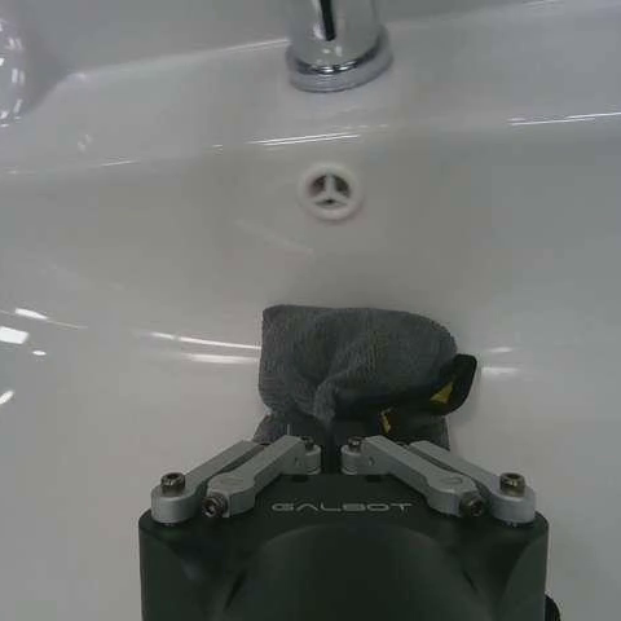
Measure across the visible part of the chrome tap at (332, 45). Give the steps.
Actual span ≈ 4.2 cm
Edges: (290, 45), (388, 45)
Apparent span = 388 - 290 = 98 px
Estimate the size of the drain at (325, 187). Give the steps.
Actual span ≈ 2.6 cm
Edges: (308, 170), (352, 214)
Apparent span = √((352 - 308)² + (214 - 170)²) = 62 px
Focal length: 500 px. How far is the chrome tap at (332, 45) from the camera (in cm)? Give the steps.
Depth = focal length · actual span / apparent span = 500 · 4.2 / 98 = 21.4 cm
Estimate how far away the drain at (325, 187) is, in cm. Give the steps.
Depth = focal length · actual span / apparent span = 500 · 2.6 / 62 = 21.0 cm
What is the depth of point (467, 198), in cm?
20.3
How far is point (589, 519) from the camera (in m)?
0.200
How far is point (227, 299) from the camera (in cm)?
25.6
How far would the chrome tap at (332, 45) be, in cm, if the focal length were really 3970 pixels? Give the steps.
Depth = focal length · actual span / apparent span = 3970 · 4.2 / 98 = 170.1 cm
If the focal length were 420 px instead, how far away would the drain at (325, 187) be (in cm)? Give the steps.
Depth = focal length · actual span / apparent span = 420 · 2.6 / 62 = 17.6 cm
